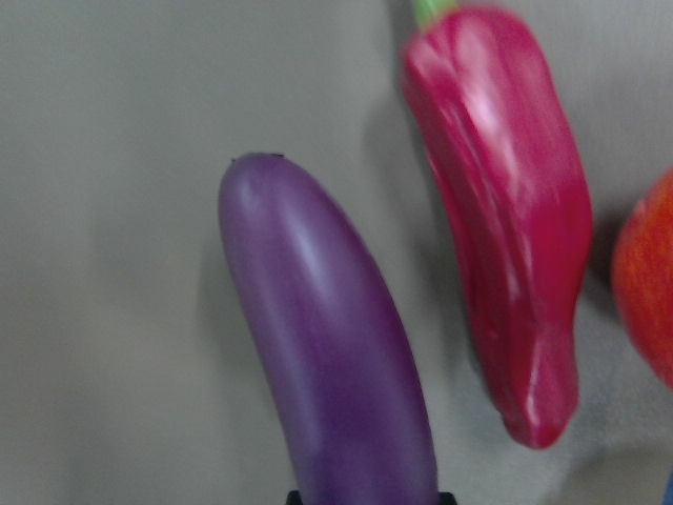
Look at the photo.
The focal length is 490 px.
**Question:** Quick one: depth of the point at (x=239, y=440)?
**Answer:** 7.9 inches

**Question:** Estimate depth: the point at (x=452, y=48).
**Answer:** 5.5 inches

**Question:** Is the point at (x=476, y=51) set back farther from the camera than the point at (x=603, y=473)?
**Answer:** no

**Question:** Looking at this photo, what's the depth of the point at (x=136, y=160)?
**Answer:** 7.5 inches

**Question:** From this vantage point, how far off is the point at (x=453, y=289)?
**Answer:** 7.1 inches

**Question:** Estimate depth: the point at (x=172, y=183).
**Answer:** 7.5 inches

